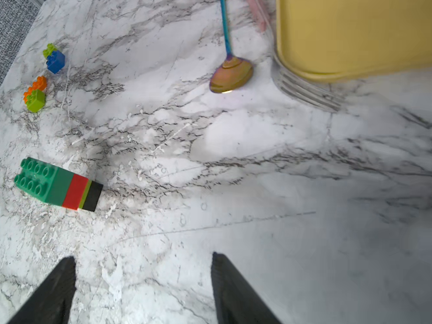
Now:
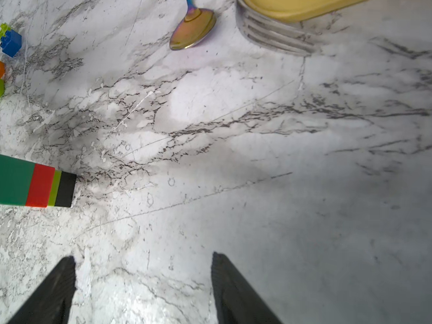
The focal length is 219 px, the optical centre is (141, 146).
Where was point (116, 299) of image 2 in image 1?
[146, 307]
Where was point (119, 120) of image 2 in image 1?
[156, 145]
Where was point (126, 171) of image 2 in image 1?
[160, 192]
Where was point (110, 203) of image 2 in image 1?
[144, 218]
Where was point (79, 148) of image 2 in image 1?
[116, 165]
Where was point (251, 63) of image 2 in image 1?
[283, 111]
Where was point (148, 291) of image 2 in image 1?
[177, 302]
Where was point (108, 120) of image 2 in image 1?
[146, 144]
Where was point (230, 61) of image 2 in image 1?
[264, 107]
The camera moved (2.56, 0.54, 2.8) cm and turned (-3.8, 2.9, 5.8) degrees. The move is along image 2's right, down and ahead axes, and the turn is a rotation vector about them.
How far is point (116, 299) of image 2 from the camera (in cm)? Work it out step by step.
Same point in image 1: (146, 307)
Lens distortion: small, but non-square pixels can throw off triangulation
Estimated depth ≈ 16.8 cm
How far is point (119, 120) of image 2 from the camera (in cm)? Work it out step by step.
Same point in image 1: (156, 145)
Lens distortion: small
With the camera's turn undone = (156, 145) rotated by (3.8, -2.9, -5.8) degrees = (144, 130)
Shift in x = 144 - 119 = 25 px
Pixels from centre = 144 - 141 = 3 px
Depth = (focal length · move right - pixels from centre · move ahead) / shift = (219 · 2.56 - 3 · 2.8) / 25 = (560.64 - 8.4) / 25 = 552.24 / 25 = 22.1 cm
